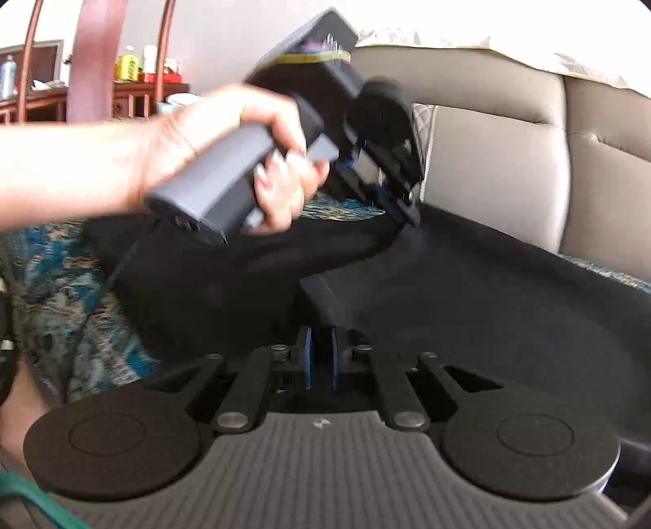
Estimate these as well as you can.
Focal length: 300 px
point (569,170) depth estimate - 40.0 cm.
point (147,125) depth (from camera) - 12.6 cm.
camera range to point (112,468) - 3.5 cm.
